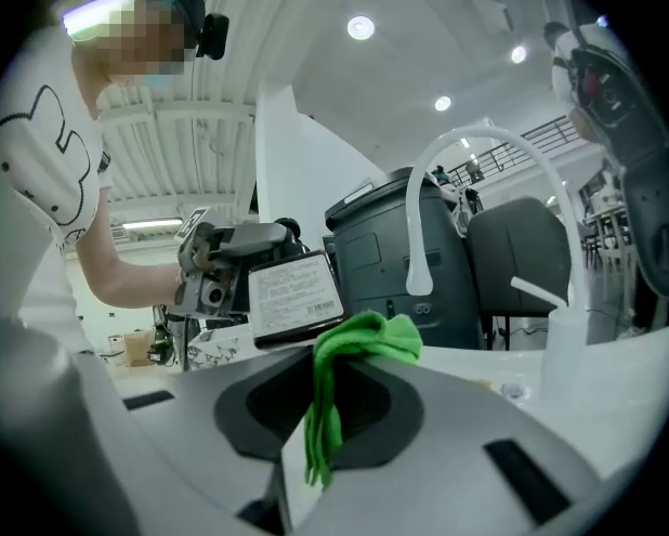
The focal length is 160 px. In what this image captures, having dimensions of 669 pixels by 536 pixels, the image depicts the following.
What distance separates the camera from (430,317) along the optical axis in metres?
0.492

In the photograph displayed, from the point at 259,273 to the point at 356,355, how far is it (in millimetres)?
96

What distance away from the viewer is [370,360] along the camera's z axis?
0.270 ft

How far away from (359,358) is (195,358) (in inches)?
35.47

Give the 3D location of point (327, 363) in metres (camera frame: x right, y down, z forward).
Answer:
(-0.004, 0.058, 0.092)

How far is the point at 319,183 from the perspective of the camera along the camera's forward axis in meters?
2.001

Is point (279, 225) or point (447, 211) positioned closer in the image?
point (279, 225)

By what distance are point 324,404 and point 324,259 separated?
10.9 centimetres

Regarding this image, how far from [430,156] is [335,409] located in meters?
0.261

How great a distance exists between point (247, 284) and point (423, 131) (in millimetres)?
6331

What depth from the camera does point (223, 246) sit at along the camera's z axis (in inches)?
5.95

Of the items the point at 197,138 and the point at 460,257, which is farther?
the point at 197,138

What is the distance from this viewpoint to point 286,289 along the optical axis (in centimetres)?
12.0

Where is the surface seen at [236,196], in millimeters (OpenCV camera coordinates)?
(-1571, -1161, 2262)

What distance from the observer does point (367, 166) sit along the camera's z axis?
2.757m

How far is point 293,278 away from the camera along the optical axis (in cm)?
12.5

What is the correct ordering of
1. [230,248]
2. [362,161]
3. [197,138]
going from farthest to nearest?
[362,161], [197,138], [230,248]

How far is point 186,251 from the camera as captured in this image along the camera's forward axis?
0.147 meters

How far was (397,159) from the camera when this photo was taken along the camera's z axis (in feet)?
16.616

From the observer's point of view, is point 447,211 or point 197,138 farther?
point 197,138

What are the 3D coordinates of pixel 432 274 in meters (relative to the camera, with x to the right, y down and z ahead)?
(0.319, 0.021, 0.491)

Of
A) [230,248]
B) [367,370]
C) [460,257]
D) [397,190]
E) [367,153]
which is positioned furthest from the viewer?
[367,153]
